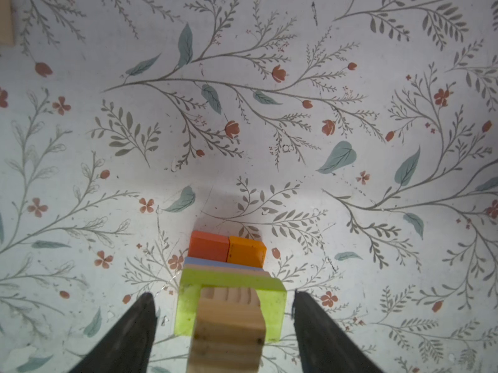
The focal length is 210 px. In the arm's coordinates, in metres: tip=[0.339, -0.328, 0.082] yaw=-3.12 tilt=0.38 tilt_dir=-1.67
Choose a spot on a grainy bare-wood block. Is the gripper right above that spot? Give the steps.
Grainy bare-wood block: pixel (226, 325)
Where the gripper would land: (225, 305)
Offset right in the image ≈ 0.000 m
Offset up in the image ≈ -0.001 m
Image right, in the arm's axes = (cos(yaw), sin(yaw)) = (cos(-3.12), sin(-3.12)) = (-1.000, -0.022)
Image up, in the arm's axes = (-sin(yaw), cos(yaw)) = (0.022, -1.000)
Move = offset right × image right + offset up × image up = 0.000 × (-1.000, -0.022) + (-0.001) × (0.022, -1.000) = (0.000, 0.001) m
New position = tip + move = (0.339, -0.328) + (0.000, 0.001) = (0.339, -0.327) m
Length of the move = √(0.000² + 0.001²) = 0.001 m
Lined up (within 0.02 m)? 0.001 < 0.02, so yes
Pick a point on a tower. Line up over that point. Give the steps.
Tower: pixel (226, 268)
Where the gripper would land: (225, 305)
Offset right in the image ≈ 0.004 m
Offset up in the image ≈ -0.005 m, after correcting for the viewing angle (in raw pixels, the point is above the landing spot)
Image right, in the arm's axes = (cos(yaw), sin(yaw)) = (cos(-3.12), sin(-3.12)) = (-1.000, -0.022)
Image up, in the arm's axes = (-sin(yaw), cos(yaw)) = (0.022, -1.000)
Move = offset right × image right + offset up × image up = 0.004 × (-1.000, -0.022) + (-0.005) × (0.022, -1.000) = (-0.004, 0.005) m
New position = tip + move = (0.339, -0.328) + (-0.004, 0.005) = (0.335, -0.323) m
Length of the move = √((-0.004)² + 0.005²) = 0.006 m
Lined up before moving (within 0.02 m)? 0.006 < 0.02, so yes
